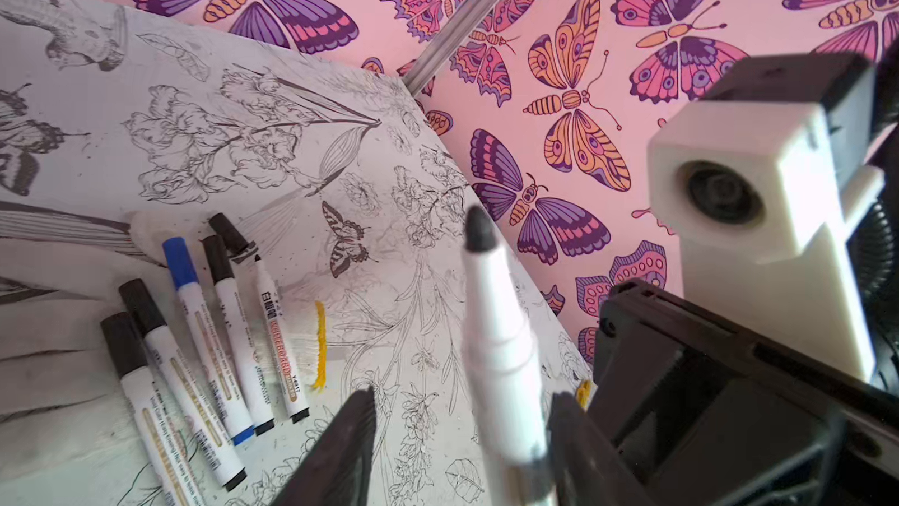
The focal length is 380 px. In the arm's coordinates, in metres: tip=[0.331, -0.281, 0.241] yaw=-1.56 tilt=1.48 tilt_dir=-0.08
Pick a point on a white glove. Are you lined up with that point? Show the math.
White glove: pixel (31, 277)
Where the gripper would land, going straight down: below the picture
Error right in the picture ≈ -0.143 m
Error up in the picture ≈ 0.106 m
Picture right, in the arm's axes = (cos(yaw), sin(yaw)) = (cos(-1.56), sin(-1.56)) = (0.011, -1.000)
Picture up, in the arm's axes = (-sin(yaw), cos(yaw)) = (1.000, 0.011)
Move = error right × picture right + error up × picture up = -0.143 × (0.011, -1.000) + 0.106 × (1.000, 0.011) = (0.104, 0.144) m
New position = tip + move = (0.331, -0.281) + (0.104, 0.144) = (0.435, -0.137) m
Length of the move = √(0.104² + 0.144²) = 0.178 m
Lined up (within 0.02 m)? 0.178 ≥ 0.02, so no
